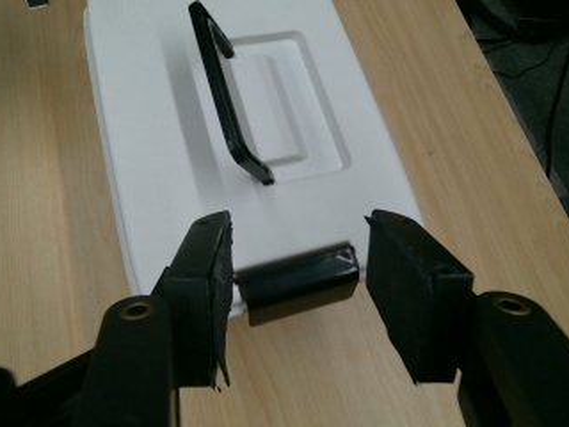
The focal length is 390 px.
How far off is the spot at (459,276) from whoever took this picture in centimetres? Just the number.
7.0
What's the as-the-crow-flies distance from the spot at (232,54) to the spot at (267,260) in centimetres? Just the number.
14.8
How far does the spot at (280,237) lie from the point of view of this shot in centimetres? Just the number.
22.9
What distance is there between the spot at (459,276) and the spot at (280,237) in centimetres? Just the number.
16.2
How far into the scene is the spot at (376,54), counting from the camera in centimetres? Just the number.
47.0
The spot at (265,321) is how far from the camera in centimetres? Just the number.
22.6
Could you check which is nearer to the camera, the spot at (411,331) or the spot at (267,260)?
spot at (411,331)
